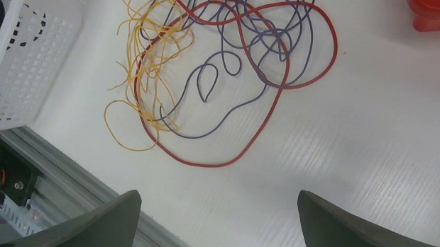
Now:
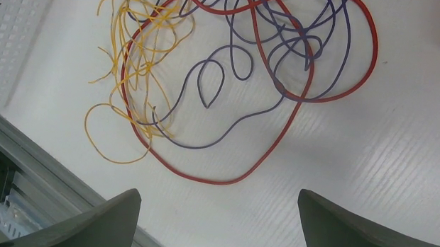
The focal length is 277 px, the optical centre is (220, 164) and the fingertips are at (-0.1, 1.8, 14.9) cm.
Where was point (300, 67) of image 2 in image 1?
[278, 63]
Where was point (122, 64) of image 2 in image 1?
[136, 71]
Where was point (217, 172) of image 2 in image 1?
[215, 156]
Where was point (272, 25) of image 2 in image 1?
[254, 32]
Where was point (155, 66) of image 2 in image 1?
[162, 72]
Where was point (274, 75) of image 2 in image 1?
[257, 69]
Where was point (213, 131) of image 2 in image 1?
[211, 121]
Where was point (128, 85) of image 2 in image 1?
[140, 89]
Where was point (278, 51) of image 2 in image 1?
[260, 51]
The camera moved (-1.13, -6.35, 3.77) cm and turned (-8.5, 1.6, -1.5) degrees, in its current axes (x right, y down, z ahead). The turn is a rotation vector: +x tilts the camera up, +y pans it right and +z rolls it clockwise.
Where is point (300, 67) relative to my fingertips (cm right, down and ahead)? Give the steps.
Match in image 1: (278, 63)
Lens distortion: small
Corrected for the turn = (278, 63) rotated by (8.5, -1.6, 1.5) degrees = (277, 16)
Shift in y = 16 - 67 = -51 px
Pixels from centre = 16 - 164 = -148 px
Depth = (focal length * move down - pixels from centre * move ahead) / shift = (277 * (-6.35) - (-148) * 3.77) / (-51) = (-1758.95 - (-557.96)) / (-51) = -1200.99 / (-51) = 23.5 cm
Right of the camera = (x - centre x) * depth / focal length = (300 - 220) * 23.5 / 277 = 6.8 cm
Down from the camera = (y - centre y) * depth / focal length = (67 - 164) * 23.5 / 277 = -8.2 cm
Offset = (right, down, depth) - fingertips = (6.8, -8.2, 23.5) - (-0.1, 1.8, 14.9) = (6.9, -10.0, 8.6) cm
Between the fingers? no
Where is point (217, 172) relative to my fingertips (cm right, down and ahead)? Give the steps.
Match in image 1: (215, 156)
Lens distortion: small
Corrected for the turn = (215, 156) rotated by (8.5, -1.6, 1.5) degrees = (208, 114)
Shift in y = 114 - 172 = -58 px
Pixels from centre = 114 - 164 = -50 px
Depth = (focal length * move down - pixels from centre * move ahead) / shift = (277 * (-6.35) - (-50) * 3.77) / (-58) = (-1758.95 - (-188.5)) / (-58) = -1570.45 / (-58) = 27.1 cm
Right of the camera = (x - centre x) * depth / focal length = (217 - 220) * 27.1 / 277 = -0.3 cm
Down from the camera = (y - centre y) * depth / focal length = (172 - 164) * 27.1 / 277 = 0.8 cm
Offset = (right, down, depth) - fingertips = (-0.3, 0.8, 27.1) - (-0.1, 1.8, 14.9) = (-0.2, -1.0, 12.2) cm
Between the fingers? no
